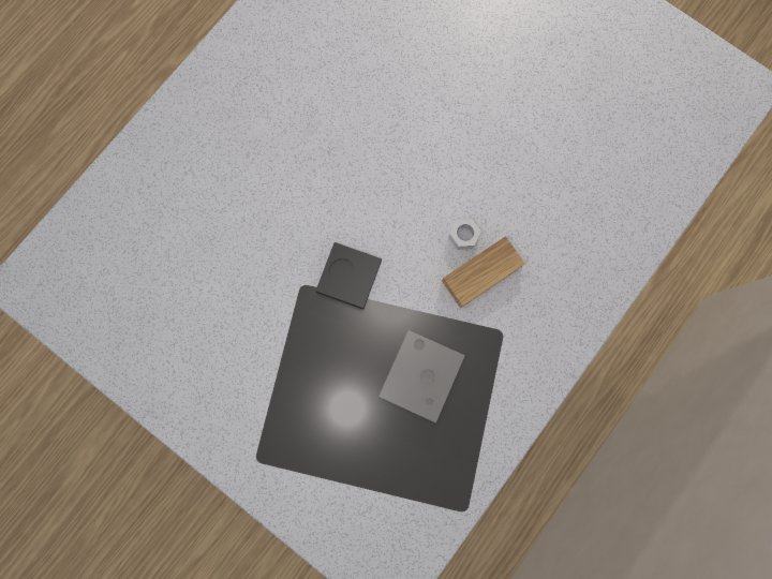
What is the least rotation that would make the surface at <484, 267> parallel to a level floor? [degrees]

around 0°

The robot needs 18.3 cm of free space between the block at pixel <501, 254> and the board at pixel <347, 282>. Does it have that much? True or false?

false

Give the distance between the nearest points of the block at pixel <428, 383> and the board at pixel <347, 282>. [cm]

around 6.9 cm

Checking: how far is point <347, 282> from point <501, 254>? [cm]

around 21.7 cm

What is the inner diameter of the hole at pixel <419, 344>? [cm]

around 1.5 cm

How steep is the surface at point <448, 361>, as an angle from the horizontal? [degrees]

around 0°

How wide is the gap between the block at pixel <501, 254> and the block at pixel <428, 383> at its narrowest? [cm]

around 6.0 cm

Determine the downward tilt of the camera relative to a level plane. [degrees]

around 80°

